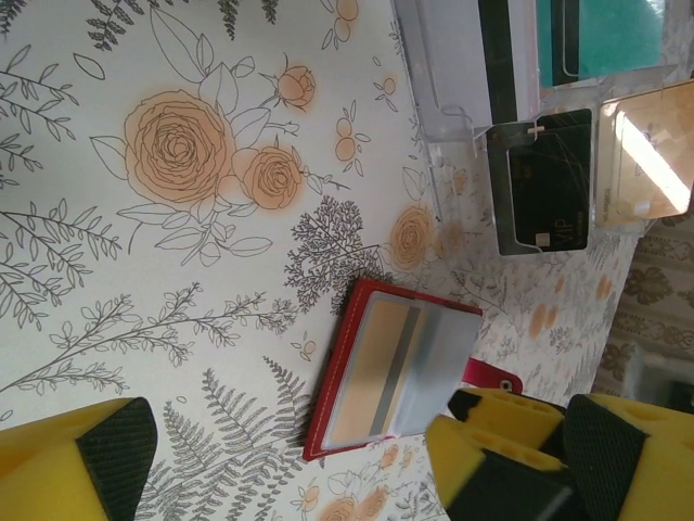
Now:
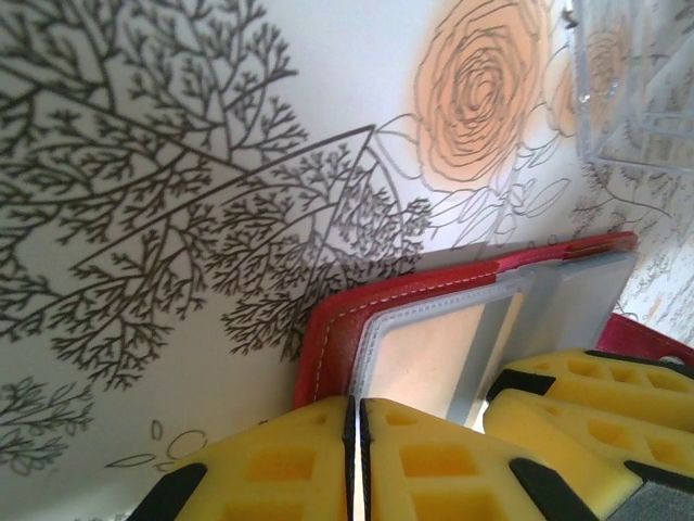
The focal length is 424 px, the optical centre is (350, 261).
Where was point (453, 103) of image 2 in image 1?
[401, 241]
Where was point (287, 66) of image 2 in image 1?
[361, 226]
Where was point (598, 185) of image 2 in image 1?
[459, 284]
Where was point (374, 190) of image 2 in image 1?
[376, 265]
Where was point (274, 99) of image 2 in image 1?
[357, 234]
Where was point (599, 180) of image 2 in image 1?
[459, 282]
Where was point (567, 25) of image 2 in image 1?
[437, 220]
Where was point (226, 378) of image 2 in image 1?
[326, 322]
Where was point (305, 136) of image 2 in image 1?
[362, 245]
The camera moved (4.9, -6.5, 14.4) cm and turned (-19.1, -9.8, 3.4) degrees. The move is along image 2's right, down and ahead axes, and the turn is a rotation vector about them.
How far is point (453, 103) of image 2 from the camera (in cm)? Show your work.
In image 1: (401, 241)
Lens distortion: small
Without the rotation = (401, 241) rotated by (19.1, 9.8, -3.4) degrees = (479, 82)
Parallax in x = 479 - 453 = 26 px
Pixels from centre = 479 - 350 = 129 px
Depth = (focal length × move right - pixels from centre × move ahead) / parallax = (424 × 4.9 - 129 × 14.4) / 26 = (2077.6 - 1857.6) / 26 = 220 / 26 = 8.5 cm
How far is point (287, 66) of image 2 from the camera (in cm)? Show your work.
In image 1: (361, 226)
Lens distortion: small
Without the rotation = (361, 226) rotated by (19.1, 9.8, -3.4) degrees = (433, 68)
Parallax in x = 433 - 287 = 146 px
Pixels from centre = 433 - 350 = 83 px
Depth = (focal length × move right - pixels from centre × move ahead) / parallax = (424 × 4.9 - 83 × 14.4) / 146 = (2077.6 - 1195.2) / 146 = 882.4 / 146 = 6.0 cm
